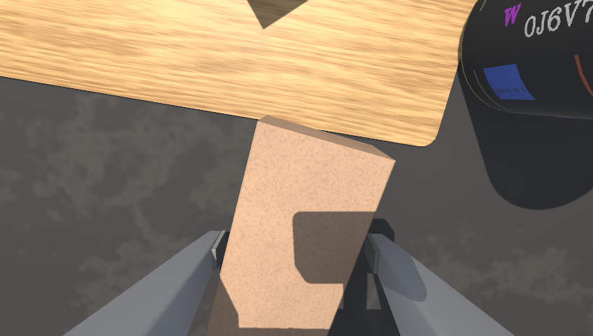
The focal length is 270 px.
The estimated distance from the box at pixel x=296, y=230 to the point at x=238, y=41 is 10.3 cm.
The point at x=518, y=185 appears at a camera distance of 16.7 cm.
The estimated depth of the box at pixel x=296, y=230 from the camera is 12.8 cm.
